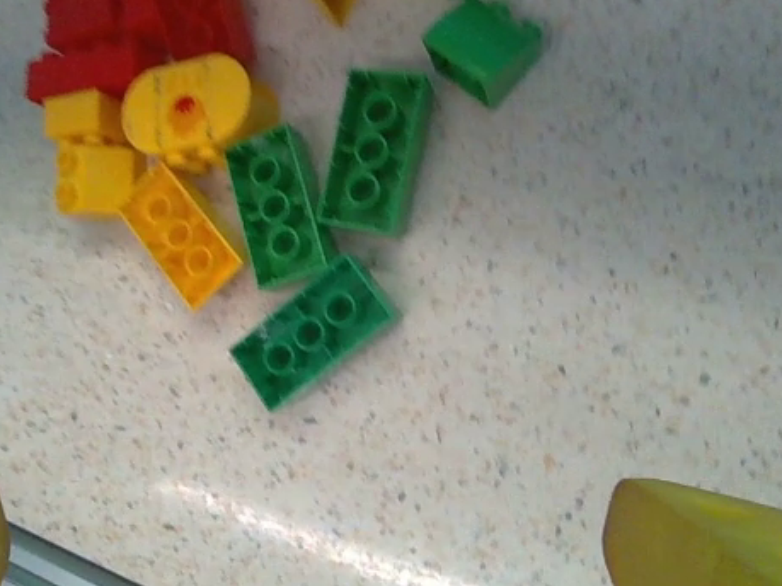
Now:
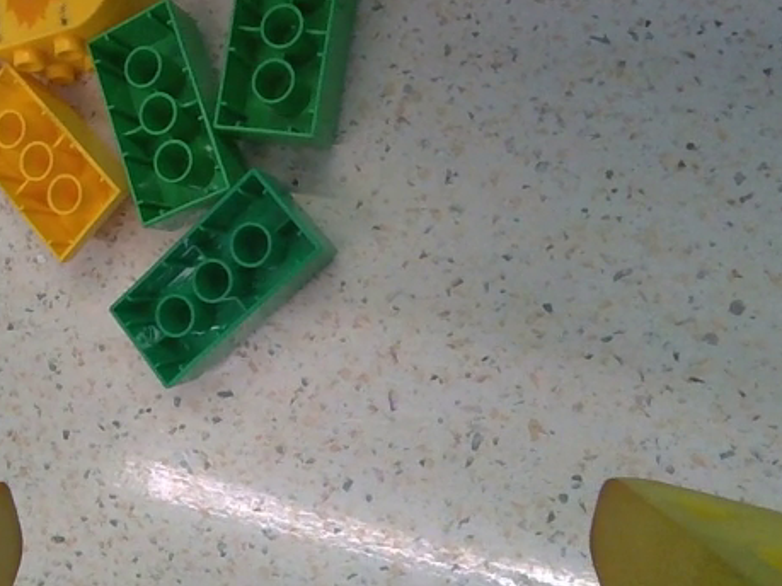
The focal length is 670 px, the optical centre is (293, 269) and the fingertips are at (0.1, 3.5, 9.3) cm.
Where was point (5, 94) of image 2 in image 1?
[158, 183]
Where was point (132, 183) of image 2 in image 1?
[251, 256]
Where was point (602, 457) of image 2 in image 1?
[598, 487]
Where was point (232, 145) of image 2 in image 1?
[327, 232]
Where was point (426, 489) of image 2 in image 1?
[462, 503]
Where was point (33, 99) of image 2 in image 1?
[179, 188]
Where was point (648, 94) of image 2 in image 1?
[643, 215]
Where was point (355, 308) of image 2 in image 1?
[414, 361]
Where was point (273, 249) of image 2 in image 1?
[355, 313]
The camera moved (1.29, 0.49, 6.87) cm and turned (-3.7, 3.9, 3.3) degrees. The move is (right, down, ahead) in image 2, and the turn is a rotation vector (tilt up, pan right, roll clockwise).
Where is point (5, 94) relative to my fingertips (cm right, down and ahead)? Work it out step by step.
In image 1: (158, 183)
Lens distortion: small
Corrected for the turn = (158, 183) rotated by (3.7, -3.9, -3.3) degrees = (102, 146)
Shift in x = 102 - 5 = 97 px
Pixels from centre = 102 - 293 = -191 px
Depth = (focal length * move right - pixels from centre * move ahead) / shift = (670 * 1.29 - (-191) * 6.87) / 97 = (864.3 - (-1312.17)) / 97 = 2176.47 / 97 = 22.4 cm
Right of the camera = (x - centre x) * depth / focal length = (5 - 293) * 22.4 / 670 = -9.6 cm
Down from the camera = (y - centre y) * depth / focal length = (94 - 269) * 22.4 / 670 = -5.9 cm
From the fingertips = (right, down, depth) - fingertips = (-9.6, -5.9, 22.4) - (0.1, 3.5, 9.3) = (-9.7, -9.4, 13.1) cm
Would the fingertips close on that exact spot? no
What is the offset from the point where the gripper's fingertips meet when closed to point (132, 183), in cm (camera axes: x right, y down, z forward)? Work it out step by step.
In image 1: (251, 256)
Lens distortion: small
Corrected for the turn = (251, 256) rotated by (3.7, -3.9, -3.3) degrees = (203, 216)
Shift in x = 203 - 132 = 71 px
Pixels from centre = 203 - 293 = -90 px
Depth = (focal length * move right - pixels from centre * move ahead) / shift = (670 * 1.29 - (-90) * 6.87) / 71 = (864.3 - (-618.3)) / 71 = 1482.6 / 71 = 20.9 cm
Right of the camera = (x - centre x) * depth / focal length = (132 - 293) * 20.9 / 670 = -5.0 cm
Down from the camera = (y - centre y) * depth / focal length = (183 - 269) * 20.9 / 670 = -2.7 cm
From the fingertips = (right, down, depth) - fingertips = (-5.0, -2.7, 20.9) - (0.1, 3.5, 9.3) = (-5.1, -6.2, 11.6) cm
Would the fingertips close on that exact spot? no
